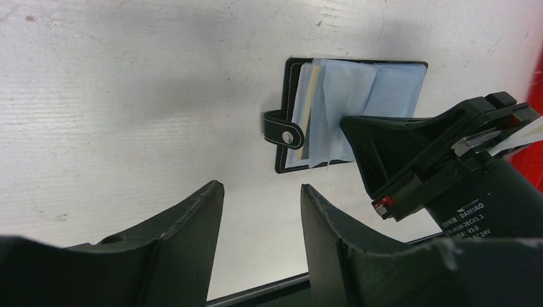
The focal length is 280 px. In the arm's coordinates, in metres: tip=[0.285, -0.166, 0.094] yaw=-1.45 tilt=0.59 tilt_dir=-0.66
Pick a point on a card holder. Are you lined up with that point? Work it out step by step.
Card holder: pixel (283, 134)
Spot straight below the gripper: (217, 132)
Offset right in the image ≈ 0.043 m
Offset up in the image ≈ 0.003 m
Image right, in the arm's axes = (cos(yaw), sin(yaw)) = (cos(-1.45), sin(-1.45)) = (0.121, -0.993)
Image up, in the arm's axes = (-sin(yaw), cos(yaw)) = (0.993, 0.121)
Move = offset right × image right + offset up × image up = 0.043 × (0.121, -0.993) + 0.003 × (0.993, 0.121) = (0.008, -0.042) m
Goal = tip + move = (0.285, -0.166) + (0.008, -0.042) = (0.293, -0.208) m
Length of the move = √(0.008² + (-0.042)²) = 0.043 m
Lined up (within 0.02 m)? 0.043 ≥ 0.02, so no
